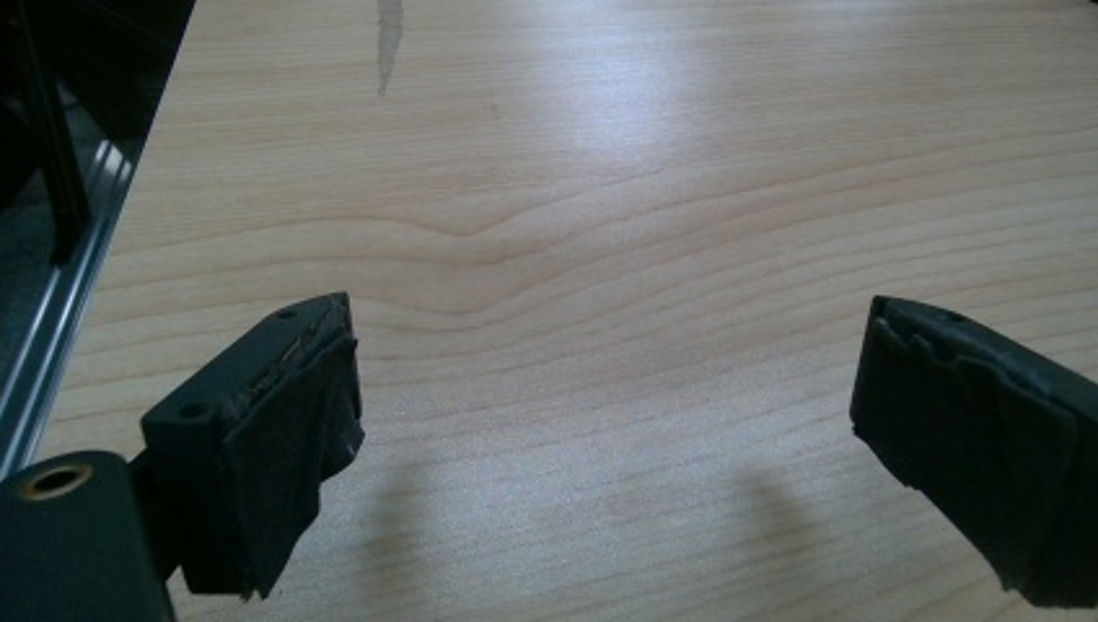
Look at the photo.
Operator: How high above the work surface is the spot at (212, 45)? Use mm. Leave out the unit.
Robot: 0
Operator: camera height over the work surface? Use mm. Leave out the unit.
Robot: 110
